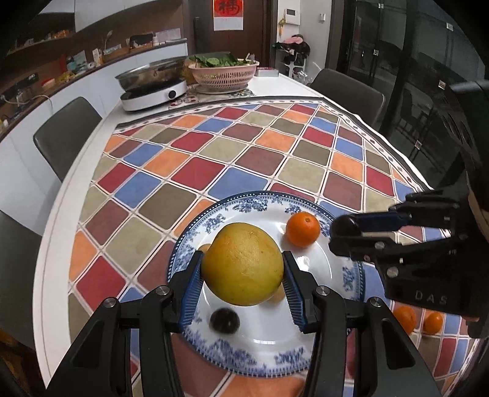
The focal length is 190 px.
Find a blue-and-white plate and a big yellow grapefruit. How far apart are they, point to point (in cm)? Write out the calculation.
Blue-and-white plate: pixel (306, 351), depth ~ 13.3 cm
Big yellow grapefruit: pixel (242, 264), depth ~ 9.0 cm
Offset across the image ~ 12.5 cm
Depth offset = 13.3 - 9.0 = 4.3 cm
Straight-line distance = sqrt(offset across the image**2 + depth offset**2) = sqrt(12.5**2 + 4.3**2) = 13.2 cm
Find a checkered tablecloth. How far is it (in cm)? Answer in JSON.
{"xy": [213, 159], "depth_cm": 32.2}
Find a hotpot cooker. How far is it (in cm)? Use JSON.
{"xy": [154, 92], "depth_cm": 45.8}
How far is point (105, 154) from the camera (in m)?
0.36
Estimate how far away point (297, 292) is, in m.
0.08
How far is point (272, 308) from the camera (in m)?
0.17
